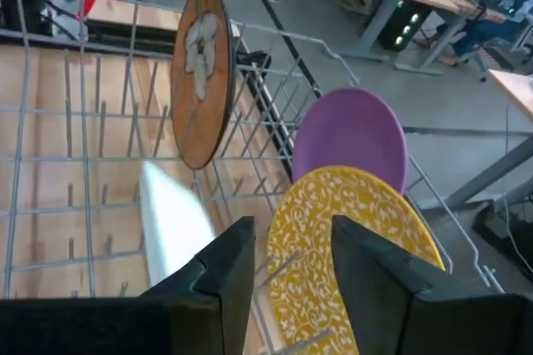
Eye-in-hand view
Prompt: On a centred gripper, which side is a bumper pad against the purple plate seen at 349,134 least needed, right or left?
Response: left

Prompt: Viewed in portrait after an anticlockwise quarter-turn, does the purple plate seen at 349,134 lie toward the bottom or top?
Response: top

